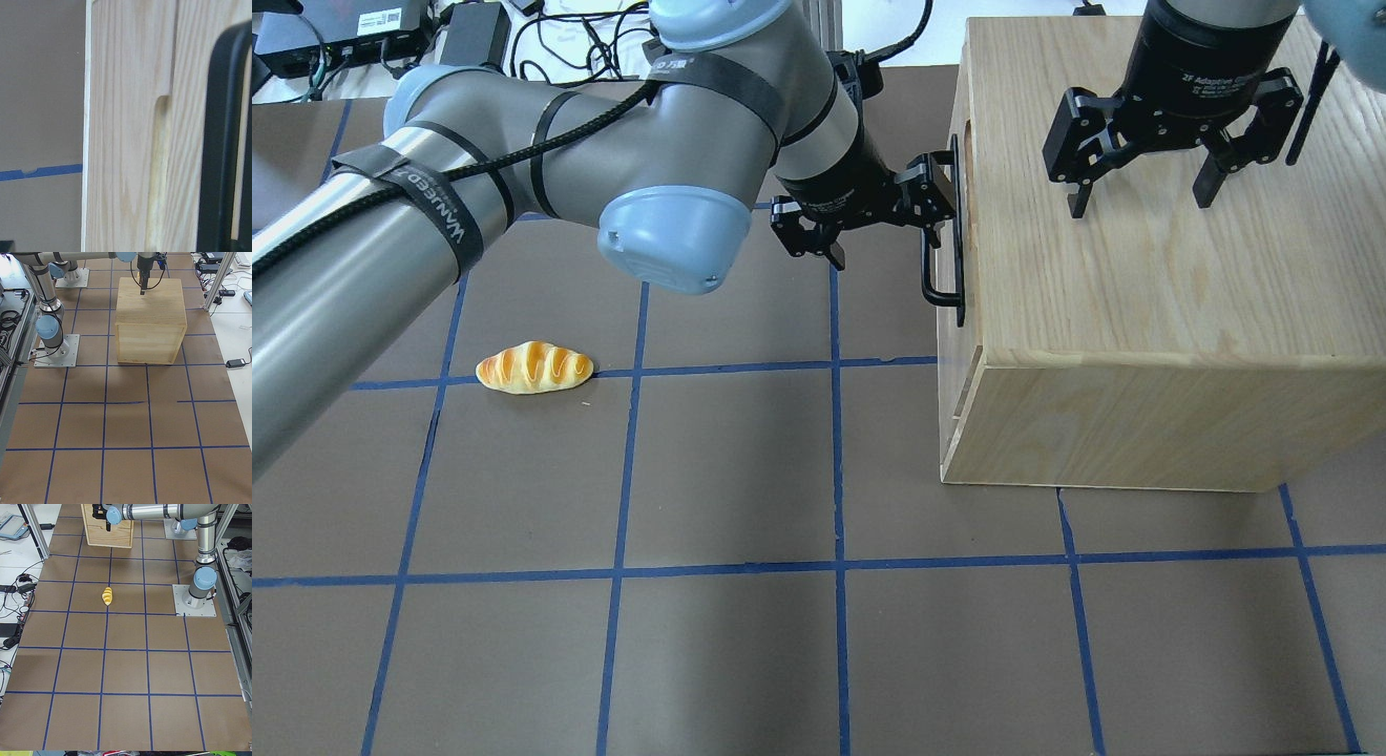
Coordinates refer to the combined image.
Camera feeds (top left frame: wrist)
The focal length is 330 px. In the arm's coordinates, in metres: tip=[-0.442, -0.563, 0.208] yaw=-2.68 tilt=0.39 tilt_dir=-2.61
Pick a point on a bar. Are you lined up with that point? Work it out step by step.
Bar: pixel (216, 212)
Spot straight below the gripper: (32, 174)
Gap right in the image: about 0.028 m
Gap up in the image: about 0.026 m (measured parallel to the ground, though from here the point appears below the landing spot)
Image right, in the arm's axes = (cos(yaw), sin(yaw)) = (cos(-2.68), sin(-2.68)) = (-0.895, -0.445)
Image up, in the arm's axes = (-sin(yaw), cos(yaw)) = (0.445, -0.895)
Move = gap right * image right + gap up * image up = 0.028 * (-0.895, -0.445) + 0.026 * (0.445, -0.895) = (-0.013, -0.036) m
New position = tip + move = (-0.442, -0.563) + (-0.013, -0.036) = (-0.455, -0.599) m
Distance to move = sqrt((-0.013)^2 + (-0.036)^2) = 0.038 m
Lined up (within 0.02 m)? 0.038 >= 0.02, so no
